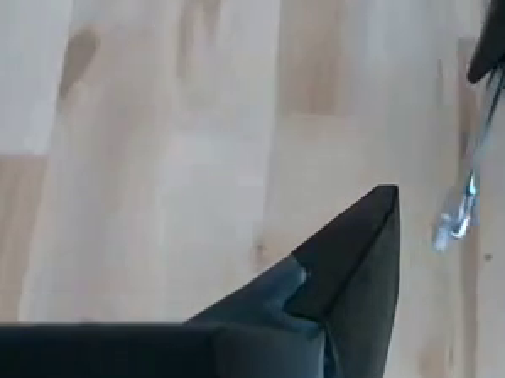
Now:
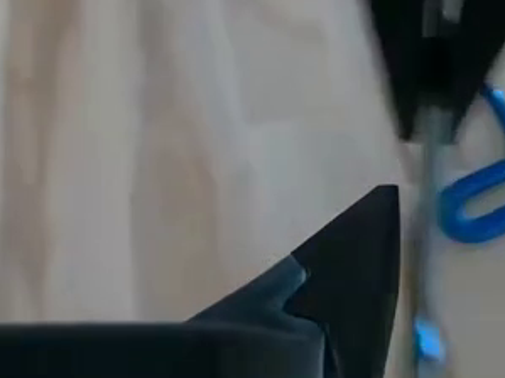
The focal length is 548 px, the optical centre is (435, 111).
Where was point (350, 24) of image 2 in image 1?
out of view
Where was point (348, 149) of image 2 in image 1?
[447, 1]
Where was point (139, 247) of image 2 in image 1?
[285, 18]
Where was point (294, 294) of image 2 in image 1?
on the gripper
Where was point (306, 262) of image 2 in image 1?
on the gripper
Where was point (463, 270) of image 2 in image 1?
[504, 115]
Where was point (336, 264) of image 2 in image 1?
on the gripper
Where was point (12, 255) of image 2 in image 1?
out of view
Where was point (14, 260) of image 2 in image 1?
out of view
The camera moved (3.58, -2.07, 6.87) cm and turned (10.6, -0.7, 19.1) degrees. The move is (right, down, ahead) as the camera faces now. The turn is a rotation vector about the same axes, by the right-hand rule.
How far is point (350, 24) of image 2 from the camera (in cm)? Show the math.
Same point in image 1: out of view, so can't triangulate
Depth ~ 26.4 cm
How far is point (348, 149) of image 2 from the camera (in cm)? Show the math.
Same point in image 1: (447, 1)
Lens distortion: small
Without the rotation = (447, 1) rotated by (-10.6, 0.7, -19.1) degrees = (434, 103)
Disparity in x = 434 - 348 = 86 px
Pixels from centre = 434 - 435 = -1 px
Depth = (focal length * move right - pixels from centre * move ahead) / disparity = (548 * 3.58 - (-1) * 6.87) / 86 = (1961.84 - (-6.87)) / 86 = 1968.71 / 86 = 22.9 cm
